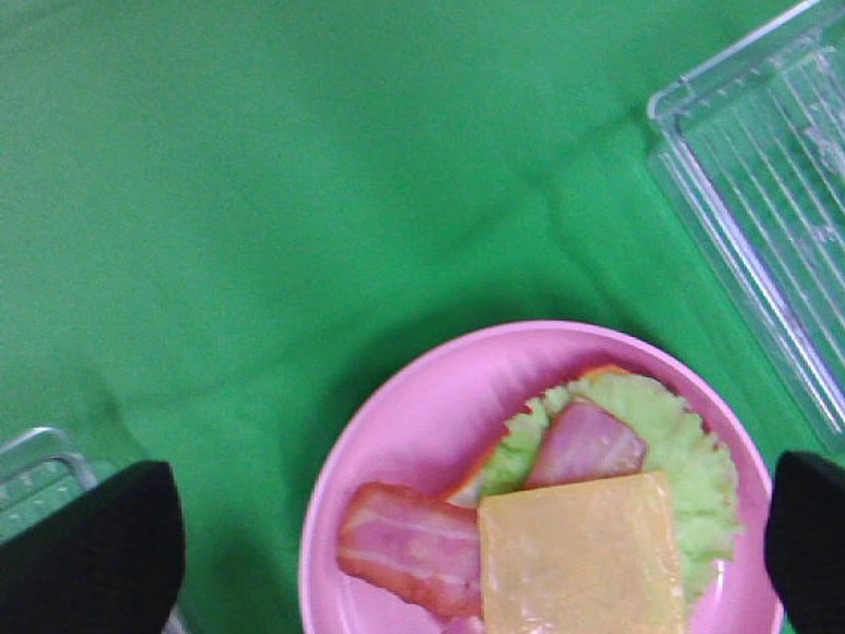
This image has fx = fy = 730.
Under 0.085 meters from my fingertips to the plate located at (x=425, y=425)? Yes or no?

No

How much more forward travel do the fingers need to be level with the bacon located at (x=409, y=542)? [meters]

Still 0.156 meters.

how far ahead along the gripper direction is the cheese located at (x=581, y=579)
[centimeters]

Looks like 15.1 centimeters.

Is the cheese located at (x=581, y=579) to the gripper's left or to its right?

Right, no doubt.

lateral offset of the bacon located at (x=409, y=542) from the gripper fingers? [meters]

Probably 0.025 meters to the left.

